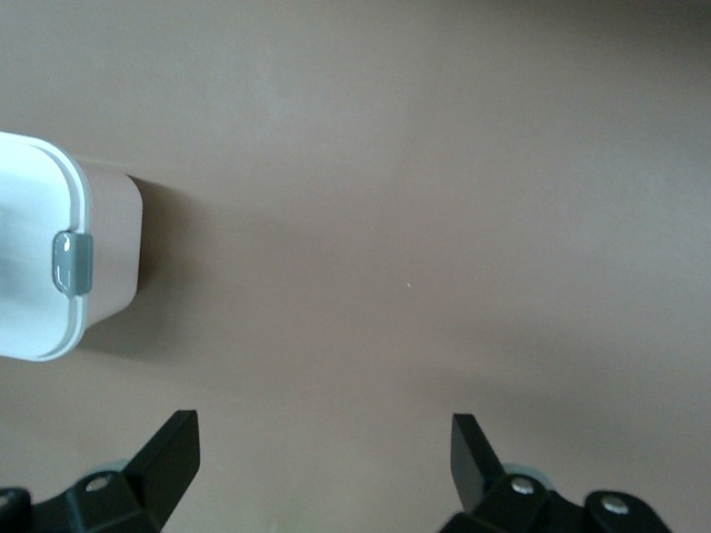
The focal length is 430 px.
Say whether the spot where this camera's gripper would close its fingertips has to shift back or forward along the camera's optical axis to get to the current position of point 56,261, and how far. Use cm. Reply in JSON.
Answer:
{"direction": "forward", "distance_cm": 23.7}

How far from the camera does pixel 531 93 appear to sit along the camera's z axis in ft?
1.633

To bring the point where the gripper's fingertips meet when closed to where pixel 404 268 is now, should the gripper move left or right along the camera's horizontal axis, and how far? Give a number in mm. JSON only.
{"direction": "right", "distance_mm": 71}

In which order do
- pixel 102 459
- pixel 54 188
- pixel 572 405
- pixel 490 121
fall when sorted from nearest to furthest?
pixel 54 188, pixel 490 121, pixel 572 405, pixel 102 459

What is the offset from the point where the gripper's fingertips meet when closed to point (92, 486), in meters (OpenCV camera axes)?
(-0.056, -0.005, -0.057)

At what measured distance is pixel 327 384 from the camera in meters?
0.592

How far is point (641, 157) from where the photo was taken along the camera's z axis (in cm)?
49.5

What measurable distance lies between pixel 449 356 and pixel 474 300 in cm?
8.3

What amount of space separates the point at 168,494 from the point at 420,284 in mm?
445

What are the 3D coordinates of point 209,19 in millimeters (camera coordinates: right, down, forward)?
(-184, -309, 528)

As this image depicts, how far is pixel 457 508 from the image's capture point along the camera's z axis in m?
0.598

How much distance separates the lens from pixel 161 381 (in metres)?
0.625

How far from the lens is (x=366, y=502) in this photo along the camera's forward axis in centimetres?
61.6

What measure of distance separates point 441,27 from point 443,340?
1.250 ft

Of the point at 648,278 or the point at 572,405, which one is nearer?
the point at 648,278

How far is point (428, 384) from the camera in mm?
574

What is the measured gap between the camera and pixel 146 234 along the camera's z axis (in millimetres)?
588

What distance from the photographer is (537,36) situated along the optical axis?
0.487m

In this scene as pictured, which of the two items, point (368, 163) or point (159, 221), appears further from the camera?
point (159, 221)

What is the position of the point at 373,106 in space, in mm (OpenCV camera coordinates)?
(19, -197, 522)

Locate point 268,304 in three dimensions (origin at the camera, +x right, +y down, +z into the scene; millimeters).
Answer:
(-122, 50, 583)

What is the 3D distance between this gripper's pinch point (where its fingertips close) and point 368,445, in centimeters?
47.6

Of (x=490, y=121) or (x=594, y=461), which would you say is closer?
(x=490, y=121)

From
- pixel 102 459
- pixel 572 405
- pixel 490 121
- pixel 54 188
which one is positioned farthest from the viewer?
pixel 102 459

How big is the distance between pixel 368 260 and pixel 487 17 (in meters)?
0.317

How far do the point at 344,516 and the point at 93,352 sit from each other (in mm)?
442

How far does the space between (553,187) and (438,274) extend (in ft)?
0.568
